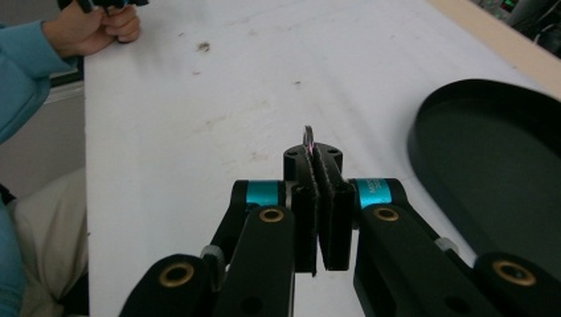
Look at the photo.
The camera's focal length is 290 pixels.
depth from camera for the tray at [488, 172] 10.6 inches.
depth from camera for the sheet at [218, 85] 14.3 inches.
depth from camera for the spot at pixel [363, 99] 13.0 inches.
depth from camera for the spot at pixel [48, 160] 44.5 inches.
